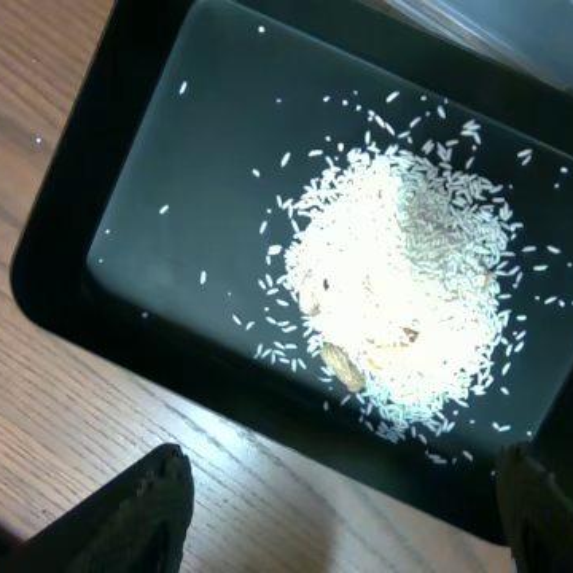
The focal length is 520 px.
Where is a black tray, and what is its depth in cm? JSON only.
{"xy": [161, 148], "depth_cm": 26.1}
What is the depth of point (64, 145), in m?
0.230
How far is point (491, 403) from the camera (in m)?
0.260
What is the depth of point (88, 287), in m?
0.270
